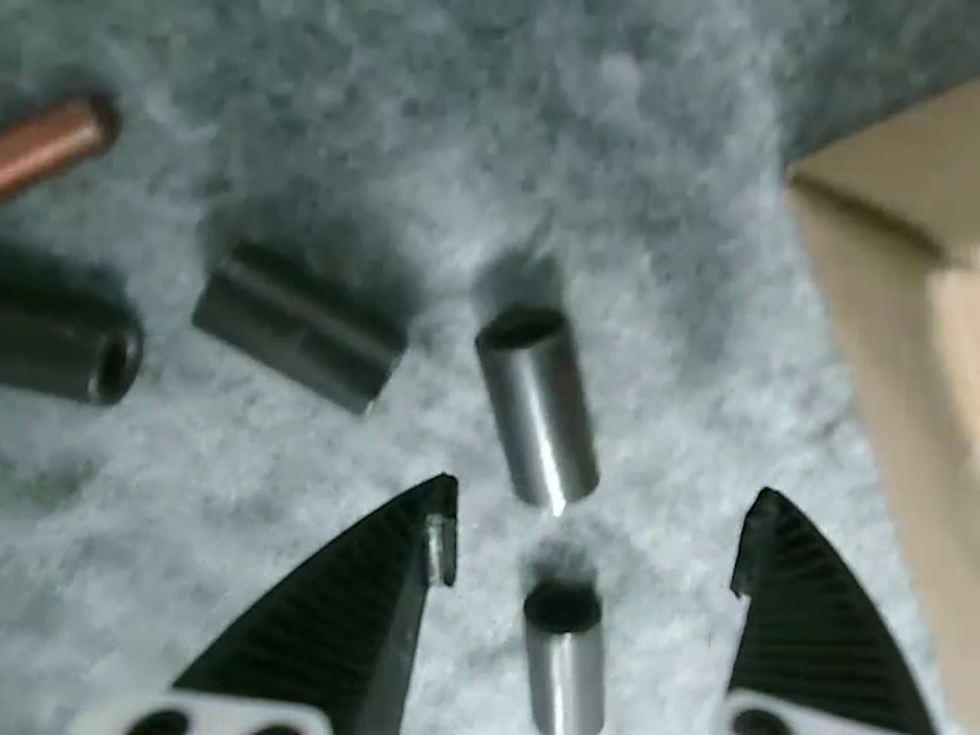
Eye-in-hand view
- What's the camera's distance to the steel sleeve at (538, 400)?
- I'd estimate 12.2 centimeters.
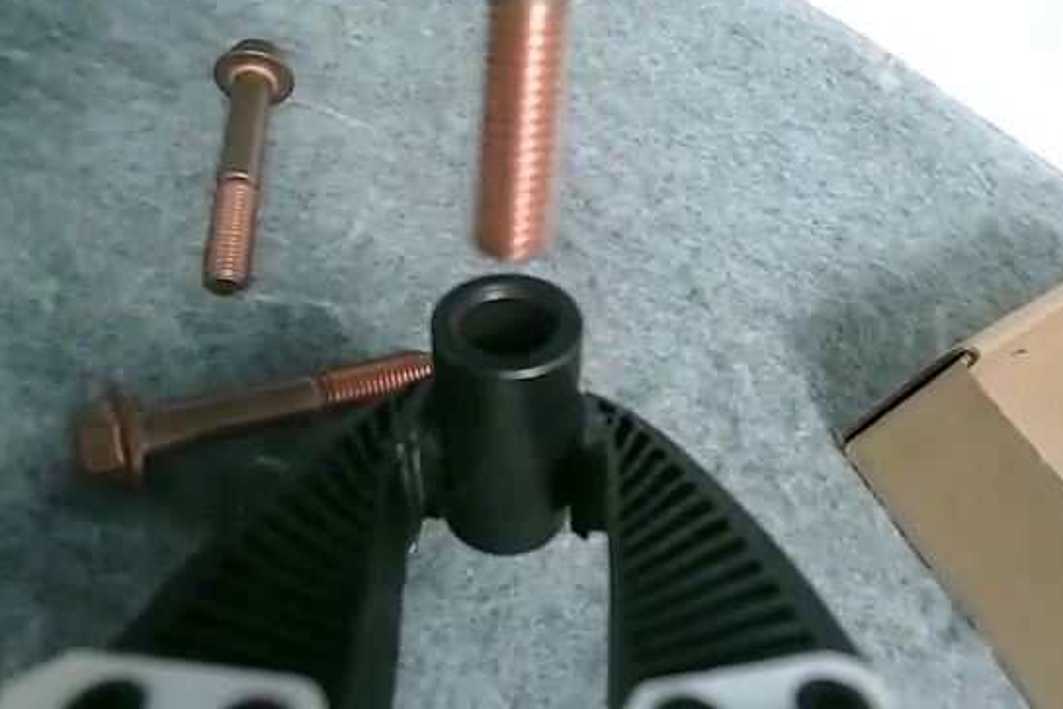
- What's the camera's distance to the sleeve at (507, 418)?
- I'd estimate 10.5 centimeters.
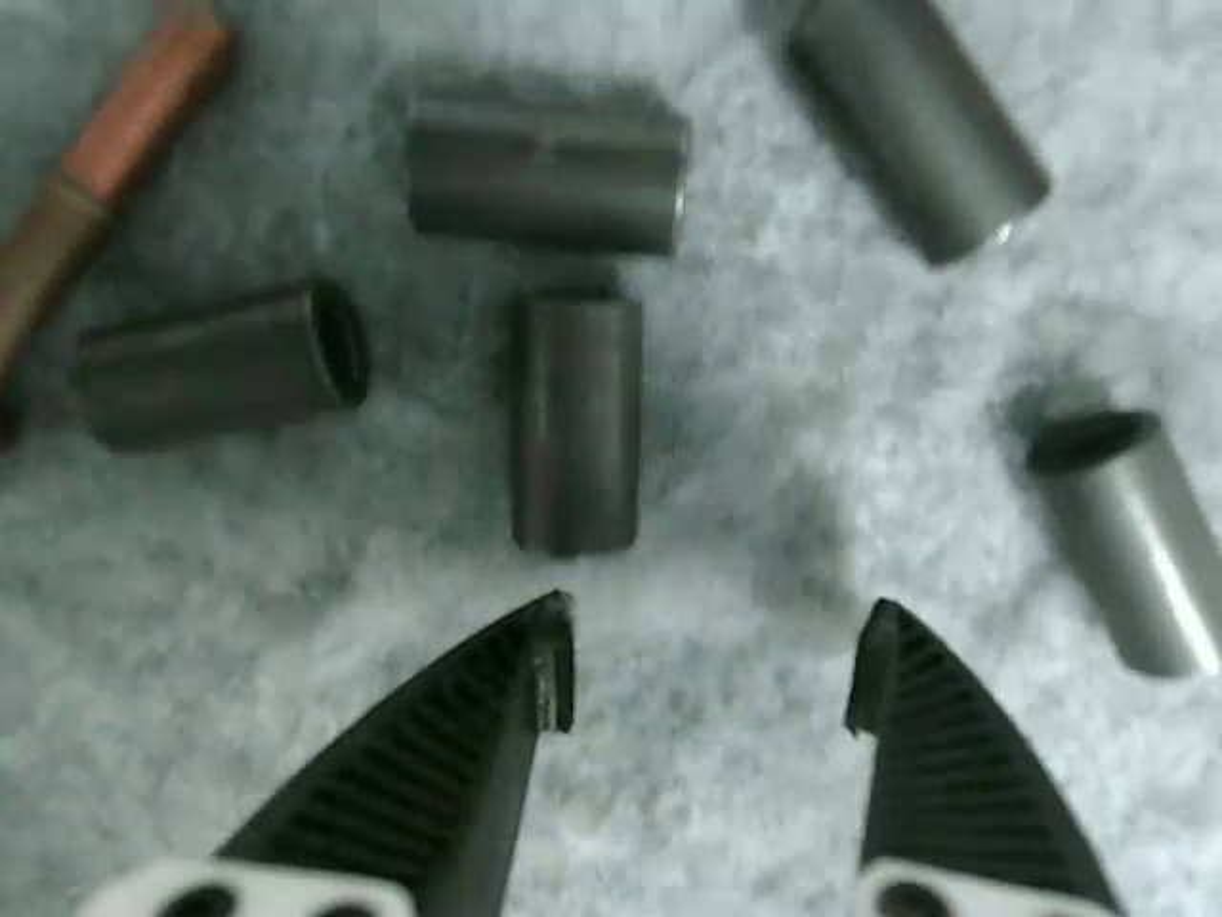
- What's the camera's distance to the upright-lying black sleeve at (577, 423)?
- I'd estimate 11.6 centimeters.
